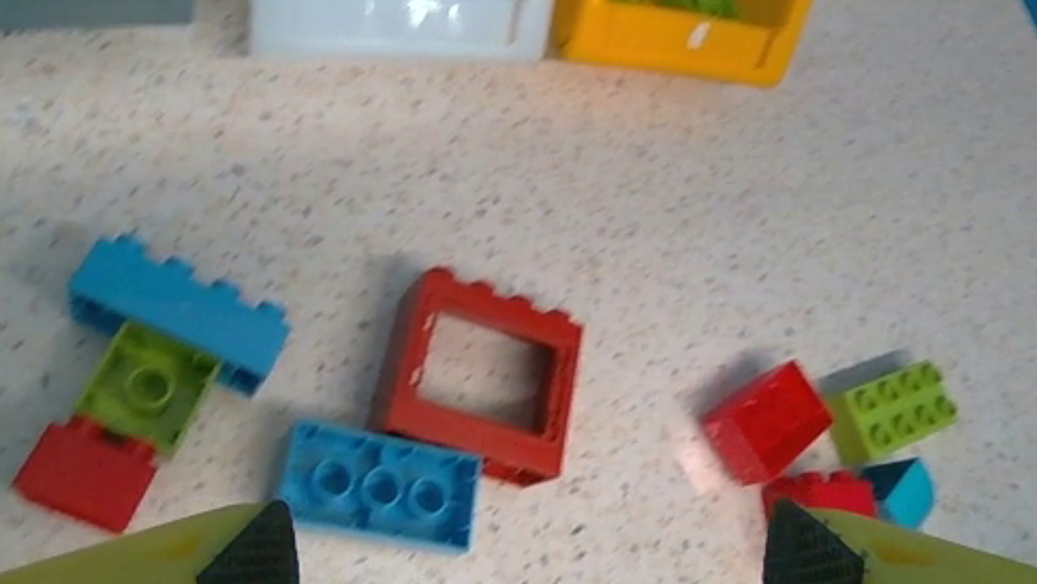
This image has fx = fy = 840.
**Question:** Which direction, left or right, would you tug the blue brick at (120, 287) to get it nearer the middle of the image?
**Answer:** right

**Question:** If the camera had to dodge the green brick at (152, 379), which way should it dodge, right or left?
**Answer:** right

